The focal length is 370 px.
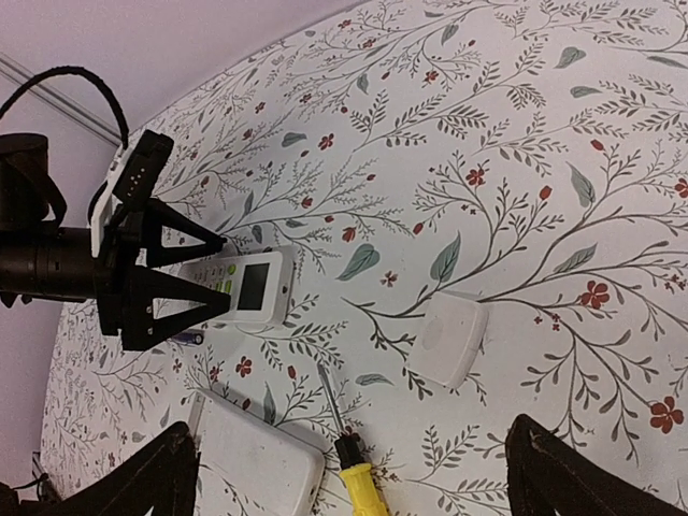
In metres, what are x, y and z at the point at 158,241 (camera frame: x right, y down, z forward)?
(-0.170, -0.013, 0.304)

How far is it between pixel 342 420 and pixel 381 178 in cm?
16.9

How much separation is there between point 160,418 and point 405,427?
0.25 metres

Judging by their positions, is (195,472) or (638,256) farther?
(638,256)

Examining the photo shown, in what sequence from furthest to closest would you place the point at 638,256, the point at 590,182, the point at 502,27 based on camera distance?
1. the point at 502,27
2. the point at 590,182
3. the point at 638,256

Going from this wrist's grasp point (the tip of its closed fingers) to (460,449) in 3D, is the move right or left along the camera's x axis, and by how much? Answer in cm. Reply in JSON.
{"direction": "right", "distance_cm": 5.9}

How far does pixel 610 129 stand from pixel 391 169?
0.16m

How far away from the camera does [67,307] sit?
0.55 metres

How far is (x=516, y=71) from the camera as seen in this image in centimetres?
23.6

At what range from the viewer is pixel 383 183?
26.2 centimetres

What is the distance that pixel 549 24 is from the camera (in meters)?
0.23

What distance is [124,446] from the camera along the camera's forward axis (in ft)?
1.04

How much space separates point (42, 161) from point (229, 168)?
21.0 cm

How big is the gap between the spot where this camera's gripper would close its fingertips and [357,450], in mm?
113

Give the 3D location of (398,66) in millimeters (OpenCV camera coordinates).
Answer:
(48, -173, 303)

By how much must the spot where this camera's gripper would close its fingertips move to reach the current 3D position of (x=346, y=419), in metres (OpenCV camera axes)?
(-0.001, 0.048, 0.116)

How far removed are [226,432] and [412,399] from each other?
0.443 feet

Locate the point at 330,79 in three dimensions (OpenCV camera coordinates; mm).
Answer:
(-16, -182, 347)

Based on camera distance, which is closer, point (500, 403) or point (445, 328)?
point (500, 403)

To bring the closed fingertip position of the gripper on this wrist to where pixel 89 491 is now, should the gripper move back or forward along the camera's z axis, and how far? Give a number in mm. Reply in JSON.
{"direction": "back", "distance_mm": 40}

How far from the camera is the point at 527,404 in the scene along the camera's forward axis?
0.530 ft

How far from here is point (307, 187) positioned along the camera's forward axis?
11.87 inches

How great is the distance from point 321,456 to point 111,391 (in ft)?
1.05

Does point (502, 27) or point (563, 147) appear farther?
point (502, 27)

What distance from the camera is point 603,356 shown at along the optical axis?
0.15 meters

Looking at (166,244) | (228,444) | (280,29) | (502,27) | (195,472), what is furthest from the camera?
(280,29)

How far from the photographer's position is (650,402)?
0.13 m
